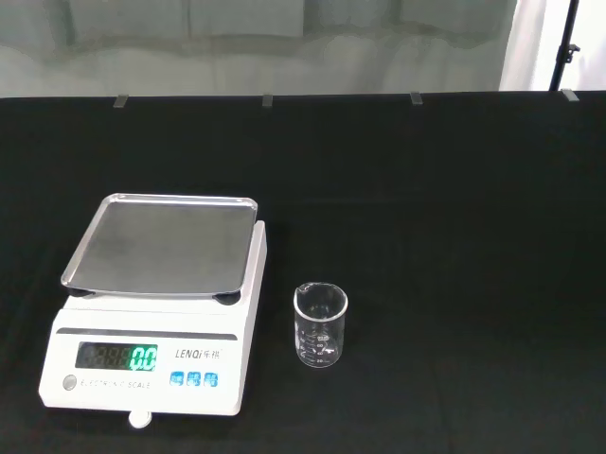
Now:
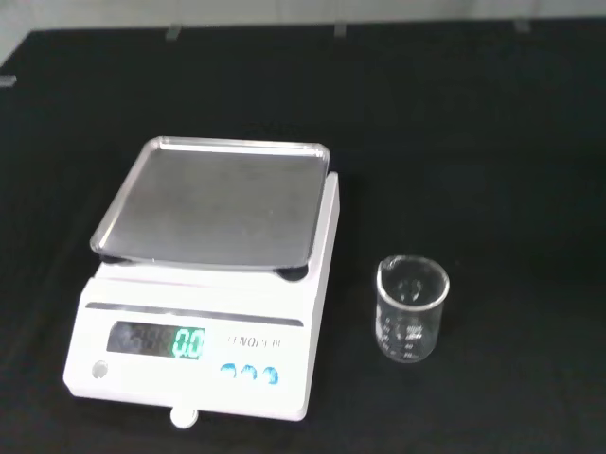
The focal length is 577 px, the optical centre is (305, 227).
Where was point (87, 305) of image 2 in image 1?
[58, 331]
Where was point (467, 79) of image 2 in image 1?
[371, 144]
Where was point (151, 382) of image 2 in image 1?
[113, 391]
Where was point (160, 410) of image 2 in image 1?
[120, 415]
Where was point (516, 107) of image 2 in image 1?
[410, 166]
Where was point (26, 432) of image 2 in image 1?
[5, 438]
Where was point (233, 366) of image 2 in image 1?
[181, 374]
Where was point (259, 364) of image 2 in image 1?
[202, 371]
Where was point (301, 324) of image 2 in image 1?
[235, 338]
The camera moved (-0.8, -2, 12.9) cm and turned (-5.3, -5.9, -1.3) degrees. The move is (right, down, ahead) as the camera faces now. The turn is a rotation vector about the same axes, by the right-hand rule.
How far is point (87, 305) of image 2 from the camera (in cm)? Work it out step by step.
Same point in image 1: (58, 331)
Lens distortion: small
Corrected for the turn = (58, 331) rotated by (5.3, 5.9, 1.3) degrees = (126, 269)
Disparity in x = 126 - 87 = 39 px
Pixels from centre = 126 - 305 = -179 px
Depth = (focal length * move right - pixels from centre * move ahead) / disparity = (577 * (-0.8) - (-179) * 12.9) / 39 = (-461.6 - (-2309.1)) / 39 = 1847.5 / 39 = 47.4 cm
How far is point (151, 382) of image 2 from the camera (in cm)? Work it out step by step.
Same point in image 1: (113, 391)
Lens distortion: small
Corrected for the turn = (113, 391) rotated by (5.3, 5.9, 1.3) degrees = (177, 327)
Disparity in y = 327 - 382 = -55 px
Pixels from centre = 327 - 227 = 100 px
Depth = (focal length * move down - pixels from centre * move ahead) / disparity = (577 * (-2) - 100 * 12.9) / (-55) = (-1154 - 1290) / (-55) = -2444 / (-55) = 44.4 cm
